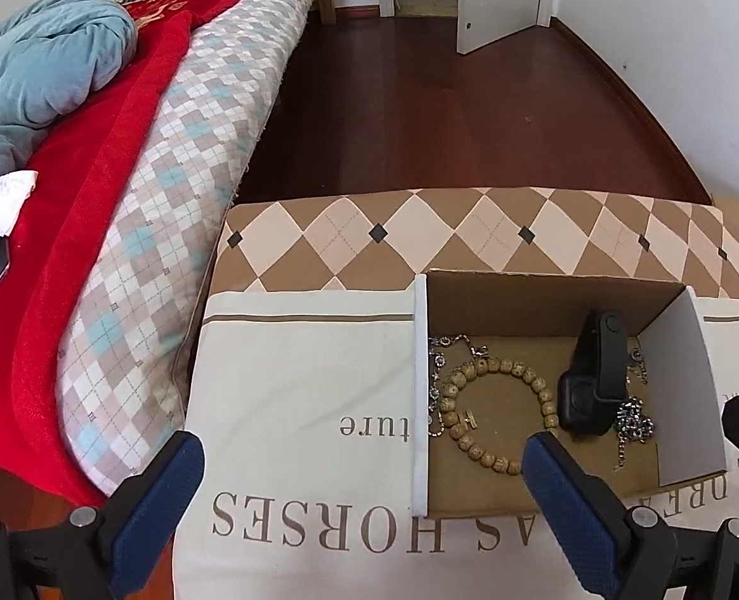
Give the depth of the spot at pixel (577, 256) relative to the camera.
28.6 centimetres
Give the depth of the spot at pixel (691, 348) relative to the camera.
17.9 centimetres
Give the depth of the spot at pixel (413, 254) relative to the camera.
29.6 centimetres
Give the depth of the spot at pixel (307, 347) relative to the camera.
26.2 centimetres
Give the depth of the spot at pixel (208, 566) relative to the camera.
18.7 centimetres
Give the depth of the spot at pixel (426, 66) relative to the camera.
132.6 centimetres
